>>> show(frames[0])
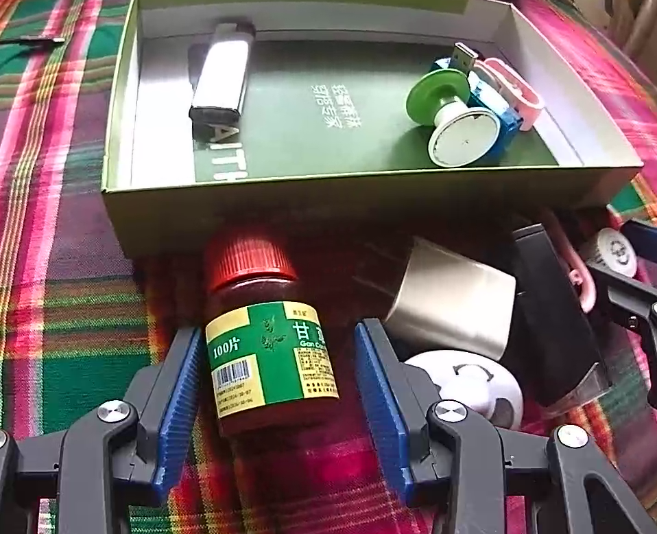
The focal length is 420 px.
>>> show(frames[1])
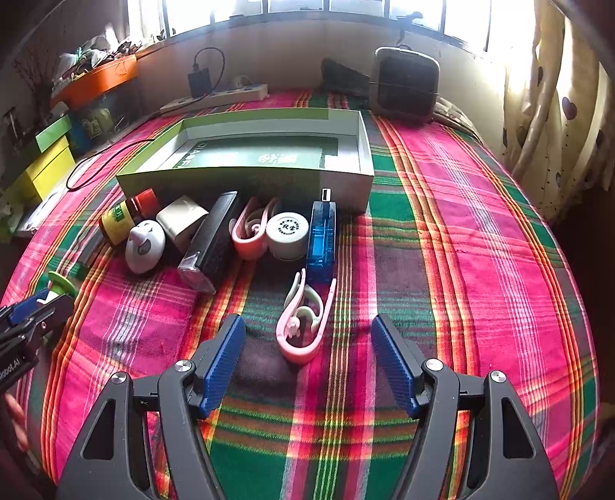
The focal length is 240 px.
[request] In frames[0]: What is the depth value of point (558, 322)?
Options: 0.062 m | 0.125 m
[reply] 0.125 m
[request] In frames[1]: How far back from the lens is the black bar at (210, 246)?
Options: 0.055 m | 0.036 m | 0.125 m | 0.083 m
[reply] 0.125 m
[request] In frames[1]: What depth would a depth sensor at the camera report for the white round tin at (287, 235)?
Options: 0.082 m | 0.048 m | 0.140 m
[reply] 0.140 m
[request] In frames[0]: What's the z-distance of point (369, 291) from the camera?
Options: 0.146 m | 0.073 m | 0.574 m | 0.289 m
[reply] 0.146 m
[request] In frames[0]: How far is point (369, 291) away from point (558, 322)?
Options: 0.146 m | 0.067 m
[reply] 0.067 m
